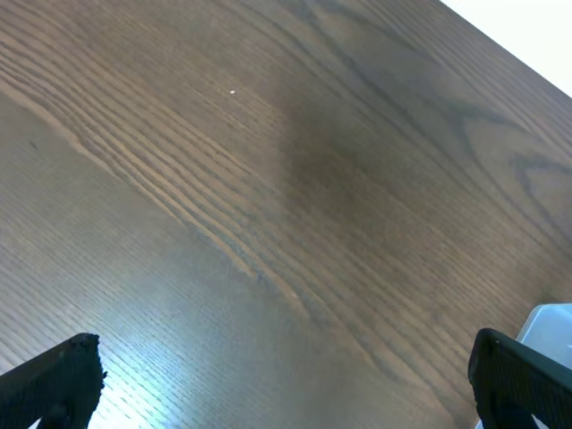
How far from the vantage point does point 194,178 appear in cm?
35.4

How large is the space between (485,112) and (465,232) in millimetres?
134

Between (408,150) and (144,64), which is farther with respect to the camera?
(408,150)

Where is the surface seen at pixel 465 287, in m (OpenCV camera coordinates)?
(0.176, 0.072, 0.382)

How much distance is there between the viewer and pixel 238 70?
377mm

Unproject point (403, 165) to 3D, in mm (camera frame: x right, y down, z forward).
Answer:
(118, -50, 391)

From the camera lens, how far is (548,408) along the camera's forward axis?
6.9 cm

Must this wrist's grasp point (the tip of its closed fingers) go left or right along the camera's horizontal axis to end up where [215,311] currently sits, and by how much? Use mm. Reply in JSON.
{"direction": "left", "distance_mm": 59}

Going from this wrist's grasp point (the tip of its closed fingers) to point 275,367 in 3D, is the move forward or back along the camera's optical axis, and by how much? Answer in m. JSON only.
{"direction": "forward", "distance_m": 0.246}

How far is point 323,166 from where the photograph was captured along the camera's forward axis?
14.84 inches

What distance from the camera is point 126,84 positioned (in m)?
0.357

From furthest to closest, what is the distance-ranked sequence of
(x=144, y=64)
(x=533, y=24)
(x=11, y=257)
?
1. (x=533, y=24)
2. (x=144, y=64)
3. (x=11, y=257)

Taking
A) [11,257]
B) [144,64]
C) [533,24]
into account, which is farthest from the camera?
[533,24]

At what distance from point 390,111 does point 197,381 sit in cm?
31.6

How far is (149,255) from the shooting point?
0.337m

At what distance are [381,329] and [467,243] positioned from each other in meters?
0.124

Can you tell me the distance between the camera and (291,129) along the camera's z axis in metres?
0.377

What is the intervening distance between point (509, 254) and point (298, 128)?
0.249 meters

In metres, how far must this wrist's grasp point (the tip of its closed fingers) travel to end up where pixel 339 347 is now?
0.277

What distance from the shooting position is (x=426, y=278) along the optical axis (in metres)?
0.377

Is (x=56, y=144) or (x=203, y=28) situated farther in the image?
(x=203, y=28)

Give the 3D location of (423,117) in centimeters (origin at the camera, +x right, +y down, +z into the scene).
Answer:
(14.2, -10.1, 40.3)

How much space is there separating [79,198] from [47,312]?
10.0cm

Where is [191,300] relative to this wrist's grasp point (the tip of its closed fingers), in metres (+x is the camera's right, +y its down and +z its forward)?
(-0.080, 0.042, 0.242)

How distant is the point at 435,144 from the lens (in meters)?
0.401

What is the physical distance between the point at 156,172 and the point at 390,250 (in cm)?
23.1

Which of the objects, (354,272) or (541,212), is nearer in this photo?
(354,272)
